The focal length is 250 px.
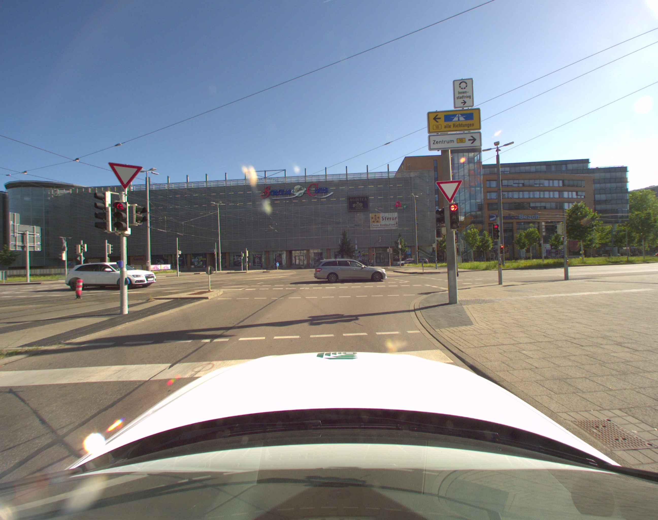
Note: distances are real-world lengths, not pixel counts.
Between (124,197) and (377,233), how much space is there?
57.9 metres

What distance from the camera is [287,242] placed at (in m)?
63.4

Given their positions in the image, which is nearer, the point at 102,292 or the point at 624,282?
the point at 624,282

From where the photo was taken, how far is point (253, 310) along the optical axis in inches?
299

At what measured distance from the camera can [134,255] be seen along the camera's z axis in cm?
6539

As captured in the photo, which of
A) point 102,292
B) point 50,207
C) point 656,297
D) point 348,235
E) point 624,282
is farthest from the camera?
point 50,207

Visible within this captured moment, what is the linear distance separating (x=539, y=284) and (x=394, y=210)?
52.3m

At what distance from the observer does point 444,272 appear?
22224 millimetres

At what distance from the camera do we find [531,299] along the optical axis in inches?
304

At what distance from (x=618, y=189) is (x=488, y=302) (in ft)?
345

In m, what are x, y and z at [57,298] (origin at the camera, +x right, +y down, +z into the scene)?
(-12.55, 1.80, 11.21)

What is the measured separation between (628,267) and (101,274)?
130 feet

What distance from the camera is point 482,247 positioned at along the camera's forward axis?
182ft

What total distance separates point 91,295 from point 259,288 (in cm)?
831

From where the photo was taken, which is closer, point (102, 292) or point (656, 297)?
point (656, 297)

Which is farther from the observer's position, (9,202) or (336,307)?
(9,202)

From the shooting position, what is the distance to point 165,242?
65.5 m

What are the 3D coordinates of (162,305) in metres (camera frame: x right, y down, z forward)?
(-5.77, 1.57, 8.28)

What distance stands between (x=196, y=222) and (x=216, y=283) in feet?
184

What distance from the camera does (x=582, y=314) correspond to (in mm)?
5546

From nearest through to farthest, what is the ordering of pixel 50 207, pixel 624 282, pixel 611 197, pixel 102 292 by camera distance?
1. pixel 624 282
2. pixel 102 292
3. pixel 50 207
4. pixel 611 197

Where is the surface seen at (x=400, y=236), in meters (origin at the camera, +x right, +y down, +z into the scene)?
(14.79, -4.88, 54.36)

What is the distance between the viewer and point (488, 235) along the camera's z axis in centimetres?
6656
